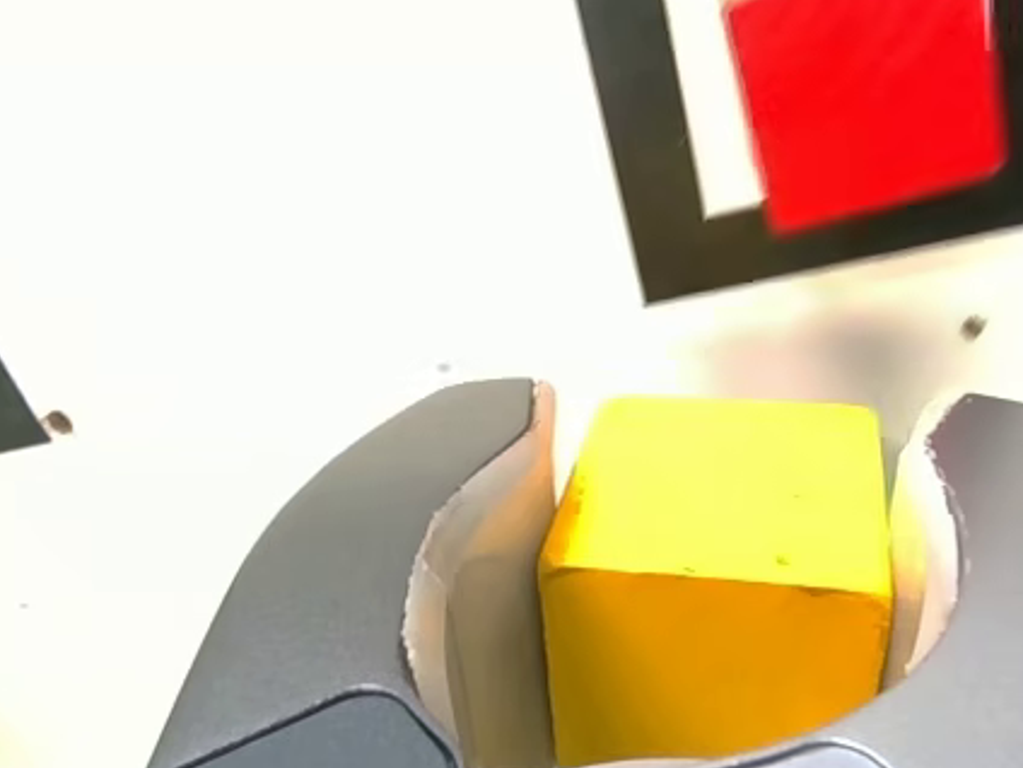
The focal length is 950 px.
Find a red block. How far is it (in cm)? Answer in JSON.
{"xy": [862, 47], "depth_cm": 15.5}
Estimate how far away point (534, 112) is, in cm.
20.3
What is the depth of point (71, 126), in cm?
21.6
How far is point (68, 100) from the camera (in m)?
0.213
